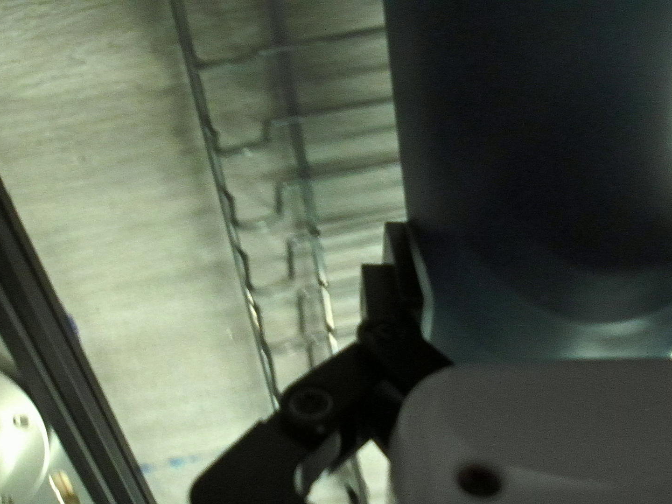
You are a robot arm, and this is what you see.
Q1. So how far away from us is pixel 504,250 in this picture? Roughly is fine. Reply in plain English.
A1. 4 in from the camera.

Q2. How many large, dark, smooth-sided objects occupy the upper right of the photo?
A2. One

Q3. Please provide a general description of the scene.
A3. A black jointed gripper finger appears in the lower middle, beside a large, dark bluish object with a smooth, curved surface. Behind them, a metal wire rack rests on a pale surface with a streaky grain. A dark straight rail crosses the left edge, with part of a rounded white object beyond it.

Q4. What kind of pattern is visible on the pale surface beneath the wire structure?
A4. A streaky, wood-like grain

